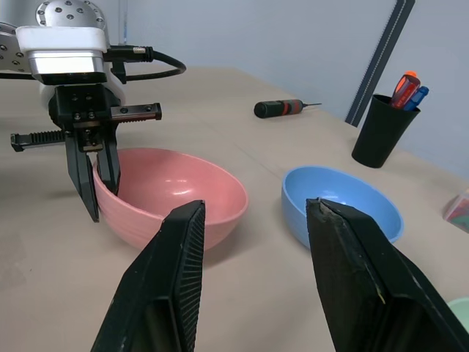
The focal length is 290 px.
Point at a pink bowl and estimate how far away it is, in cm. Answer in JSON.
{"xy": [162, 180], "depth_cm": 32.0}
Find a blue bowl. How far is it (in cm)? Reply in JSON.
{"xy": [305, 182], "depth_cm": 34.6}
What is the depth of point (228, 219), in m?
0.238
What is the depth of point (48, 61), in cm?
18.4
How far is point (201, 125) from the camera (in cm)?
51.7
